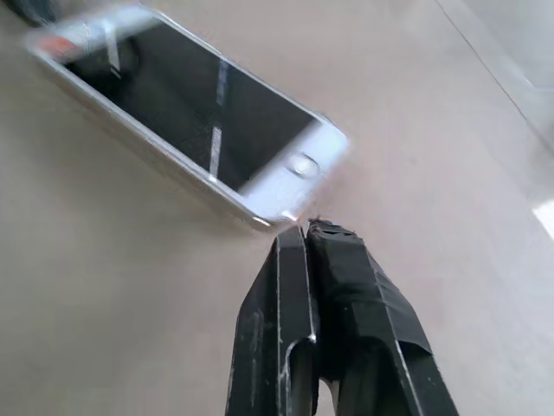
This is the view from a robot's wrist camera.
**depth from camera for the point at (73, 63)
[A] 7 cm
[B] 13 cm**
B

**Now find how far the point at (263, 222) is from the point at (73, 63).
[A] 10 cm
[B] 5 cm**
A

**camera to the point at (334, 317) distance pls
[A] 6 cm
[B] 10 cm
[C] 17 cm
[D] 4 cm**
A

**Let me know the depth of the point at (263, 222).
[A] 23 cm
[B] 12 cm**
B

